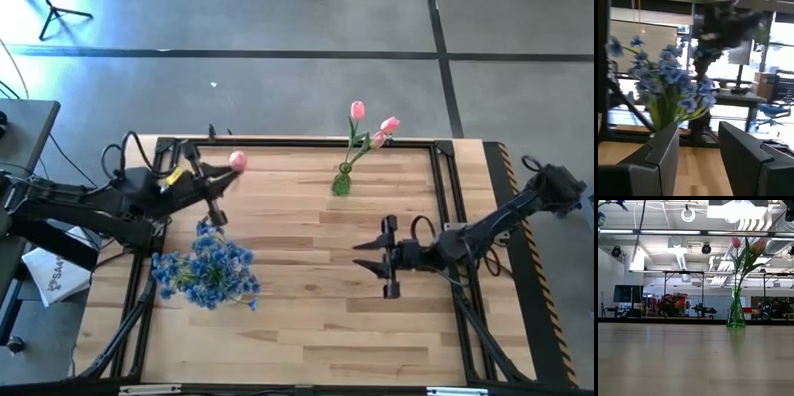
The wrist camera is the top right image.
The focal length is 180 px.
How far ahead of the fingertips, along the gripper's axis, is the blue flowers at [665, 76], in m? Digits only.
0.250

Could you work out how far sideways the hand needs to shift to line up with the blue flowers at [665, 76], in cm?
left 5.0

